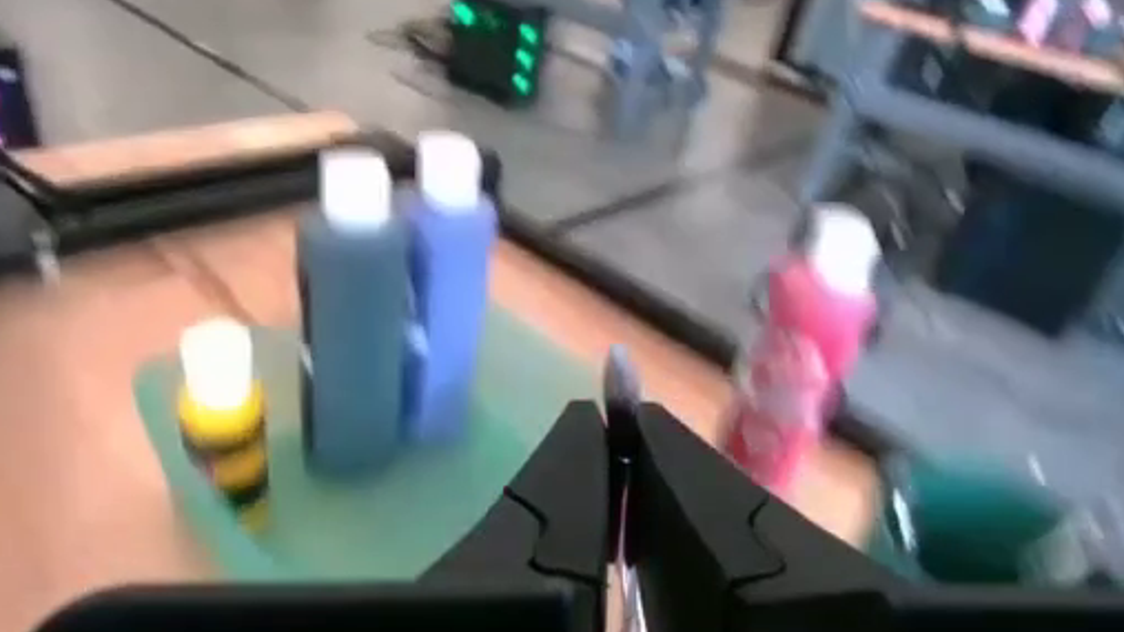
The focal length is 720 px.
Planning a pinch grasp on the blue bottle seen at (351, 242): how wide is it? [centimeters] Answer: 5.0 cm
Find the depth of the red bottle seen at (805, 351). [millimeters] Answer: 346 mm
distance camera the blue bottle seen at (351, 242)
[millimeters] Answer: 305 mm
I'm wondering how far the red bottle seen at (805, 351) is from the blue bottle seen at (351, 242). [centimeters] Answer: 21.6 cm
